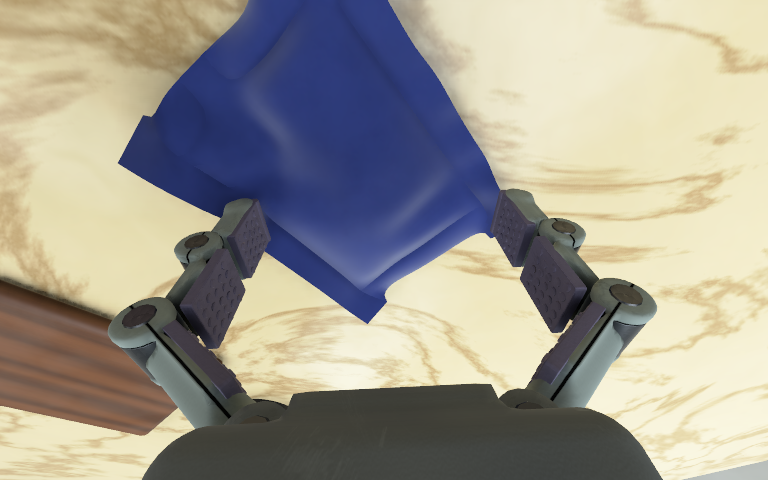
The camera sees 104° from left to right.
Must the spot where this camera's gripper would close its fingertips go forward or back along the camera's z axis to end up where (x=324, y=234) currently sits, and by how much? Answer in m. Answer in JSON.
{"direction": "forward", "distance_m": 0.042}

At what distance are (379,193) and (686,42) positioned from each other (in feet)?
0.542

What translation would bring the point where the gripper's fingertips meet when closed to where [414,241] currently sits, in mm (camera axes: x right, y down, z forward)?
(22, 13, 57)

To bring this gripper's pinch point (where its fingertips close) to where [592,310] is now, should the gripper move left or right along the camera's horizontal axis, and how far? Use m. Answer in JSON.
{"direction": "right", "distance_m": 0.058}

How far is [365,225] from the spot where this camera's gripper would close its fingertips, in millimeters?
38

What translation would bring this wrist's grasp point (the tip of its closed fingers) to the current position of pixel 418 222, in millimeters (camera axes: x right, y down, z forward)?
(23, 1, 50)

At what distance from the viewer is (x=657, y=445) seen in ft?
1.666

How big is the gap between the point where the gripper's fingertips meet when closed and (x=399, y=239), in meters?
0.055

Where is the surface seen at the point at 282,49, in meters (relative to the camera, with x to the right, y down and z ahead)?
(-0.044, -0.082, 0.129)

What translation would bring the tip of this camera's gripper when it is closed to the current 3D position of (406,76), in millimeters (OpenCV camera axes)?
(12, -63, -2)

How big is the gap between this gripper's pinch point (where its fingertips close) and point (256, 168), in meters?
0.076

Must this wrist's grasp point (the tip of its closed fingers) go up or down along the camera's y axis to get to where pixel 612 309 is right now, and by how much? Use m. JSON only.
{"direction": "down", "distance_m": 0.031}

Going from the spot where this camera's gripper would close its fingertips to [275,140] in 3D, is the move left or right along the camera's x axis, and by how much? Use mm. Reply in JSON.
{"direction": "left", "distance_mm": 55}

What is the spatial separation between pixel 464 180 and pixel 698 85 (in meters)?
0.126

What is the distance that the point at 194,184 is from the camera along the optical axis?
15.0 cm

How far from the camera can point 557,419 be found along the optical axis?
47mm

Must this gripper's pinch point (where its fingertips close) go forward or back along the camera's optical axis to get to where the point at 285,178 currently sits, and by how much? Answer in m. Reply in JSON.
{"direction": "forward", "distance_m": 0.029}

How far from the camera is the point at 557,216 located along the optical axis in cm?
20.5

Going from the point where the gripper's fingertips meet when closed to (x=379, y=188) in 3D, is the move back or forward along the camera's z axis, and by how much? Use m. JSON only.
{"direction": "forward", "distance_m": 0.023}

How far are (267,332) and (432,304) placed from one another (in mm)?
150
